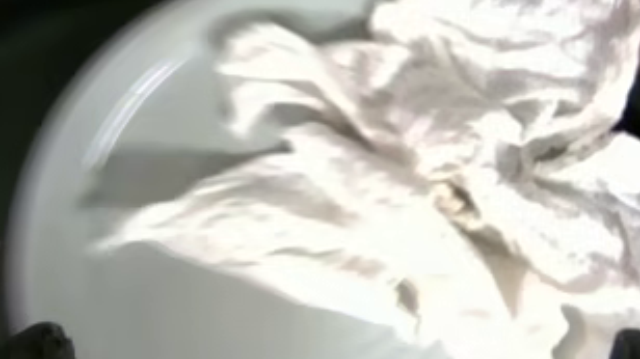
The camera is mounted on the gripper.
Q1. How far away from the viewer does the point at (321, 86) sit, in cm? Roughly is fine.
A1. 20 cm

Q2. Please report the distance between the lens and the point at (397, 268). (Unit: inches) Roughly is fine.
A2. 8 in

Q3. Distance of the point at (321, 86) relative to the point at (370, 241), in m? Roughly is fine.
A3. 0.05 m

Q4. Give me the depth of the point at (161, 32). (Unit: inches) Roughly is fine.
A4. 8 in

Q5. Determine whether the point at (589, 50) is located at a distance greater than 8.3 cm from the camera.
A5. yes

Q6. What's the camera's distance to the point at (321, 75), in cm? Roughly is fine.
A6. 20 cm

